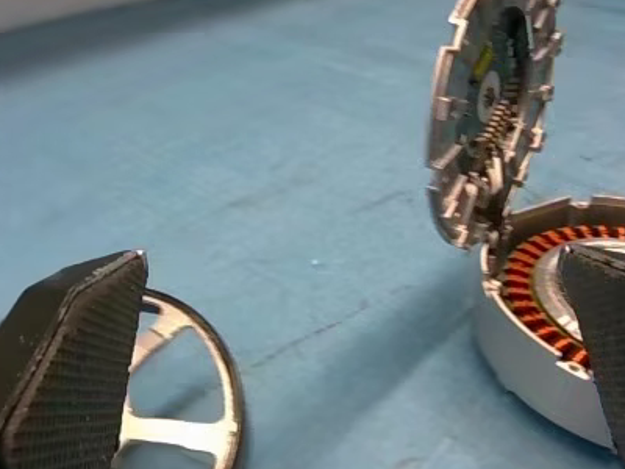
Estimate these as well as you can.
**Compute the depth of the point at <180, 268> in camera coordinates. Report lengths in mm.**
Maybe 245mm.

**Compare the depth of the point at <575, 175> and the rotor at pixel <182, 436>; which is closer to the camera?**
The rotor at pixel <182, 436> is closer.

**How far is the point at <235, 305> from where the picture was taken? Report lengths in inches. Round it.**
Close to 9in.

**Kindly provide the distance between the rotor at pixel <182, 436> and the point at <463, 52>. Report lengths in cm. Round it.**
Somewhere around 13cm.

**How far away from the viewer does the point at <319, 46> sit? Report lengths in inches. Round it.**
The point at <319, 46> sits about 18in away.

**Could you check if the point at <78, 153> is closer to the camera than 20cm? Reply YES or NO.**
NO

